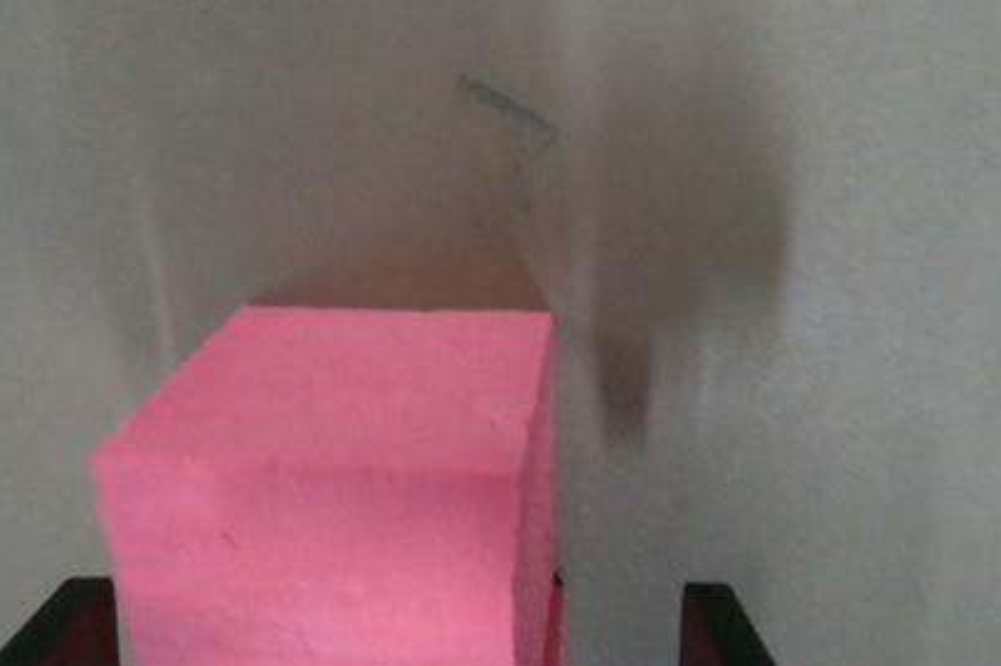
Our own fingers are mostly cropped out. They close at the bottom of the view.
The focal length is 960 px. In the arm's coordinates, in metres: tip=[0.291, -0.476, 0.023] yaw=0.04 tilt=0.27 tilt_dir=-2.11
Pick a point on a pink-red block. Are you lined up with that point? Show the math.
Pink-red block: at (329, 511)
Spot straight below the gripper: (399, 638)
Gap right in the image ≈ -0.002 m
Gap up in the image ≈ 0.041 m
Image right, in the arm's axes = (cos(yaw), sin(yaw)) = (cos(0.04), sin(0.04)) = (0.999, 0.040)
Image up, in the arm's axes = (-sin(yaw), cos(yaw)) = (-0.040, 0.999)
Move = gap right × image right + gap up × image up = -0.002 × (0.999, 0.040) + 0.041 × (-0.040, 0.999) = (-0.004, 0.041) m
Target = tip + move = (0.291, -0.476) + (-0.004, 0.041) = (0.287, -0.435) m
Distance to move = √((-0.004)² + 0.041²) = 0.041 m
Lined up (within 0.02 m)? 0.041 ≥ 0.02, so no
